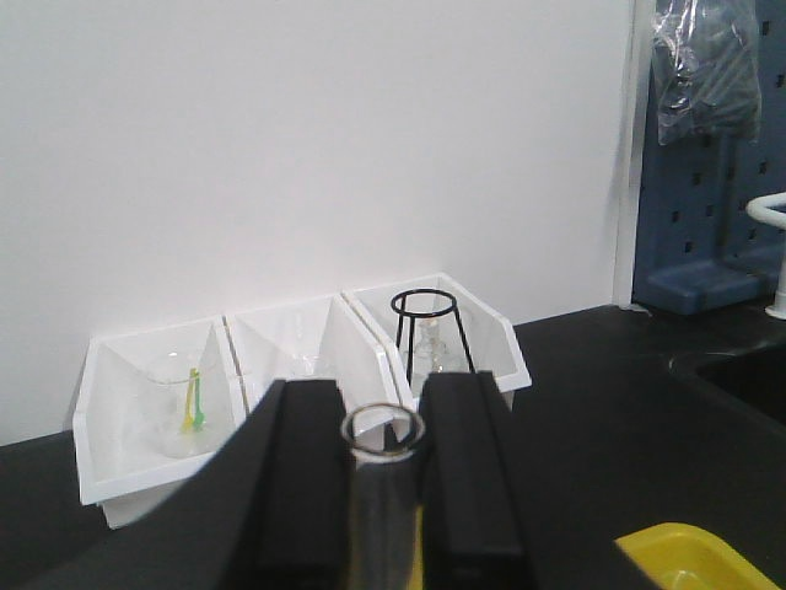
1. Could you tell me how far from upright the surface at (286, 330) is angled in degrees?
4°
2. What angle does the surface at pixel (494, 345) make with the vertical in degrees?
8°
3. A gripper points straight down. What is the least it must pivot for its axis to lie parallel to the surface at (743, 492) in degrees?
90°
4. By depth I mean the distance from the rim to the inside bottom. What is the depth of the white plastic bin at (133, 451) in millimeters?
100 mm
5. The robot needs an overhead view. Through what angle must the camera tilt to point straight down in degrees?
68°
